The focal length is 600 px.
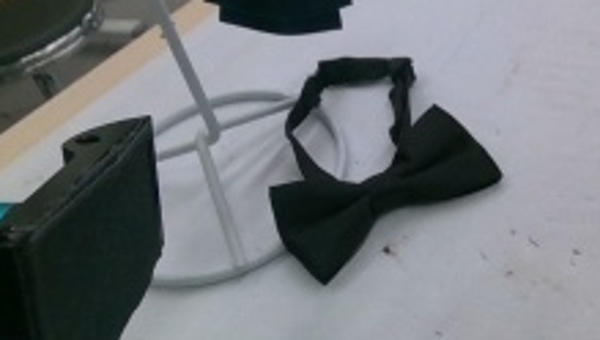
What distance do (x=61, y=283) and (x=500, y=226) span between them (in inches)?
8.30

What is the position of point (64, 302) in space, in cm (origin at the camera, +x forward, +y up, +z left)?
(6.9, -1.5, 2.6)

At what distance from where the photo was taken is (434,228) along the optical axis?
25.6 cm

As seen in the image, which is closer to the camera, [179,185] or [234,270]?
[234,270]

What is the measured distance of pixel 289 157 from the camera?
314mm

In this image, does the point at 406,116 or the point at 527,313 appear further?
the point at 406,116

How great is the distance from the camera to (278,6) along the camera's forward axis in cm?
21.6

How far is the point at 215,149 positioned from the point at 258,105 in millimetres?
41

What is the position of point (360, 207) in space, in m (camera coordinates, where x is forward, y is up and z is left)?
(0.256, -0.015, -0.026)

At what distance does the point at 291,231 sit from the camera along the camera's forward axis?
25.9 cm

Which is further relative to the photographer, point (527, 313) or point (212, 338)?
point (212, 338)

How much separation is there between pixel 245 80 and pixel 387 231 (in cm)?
16.2

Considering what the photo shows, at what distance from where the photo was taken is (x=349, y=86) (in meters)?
0.345

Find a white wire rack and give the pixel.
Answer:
(209,190)

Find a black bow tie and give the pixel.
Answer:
(379, 176)

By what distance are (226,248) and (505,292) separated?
125 mm

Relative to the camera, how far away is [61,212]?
69 mm

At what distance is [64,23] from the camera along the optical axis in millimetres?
1091

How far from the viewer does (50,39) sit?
107.3 cm
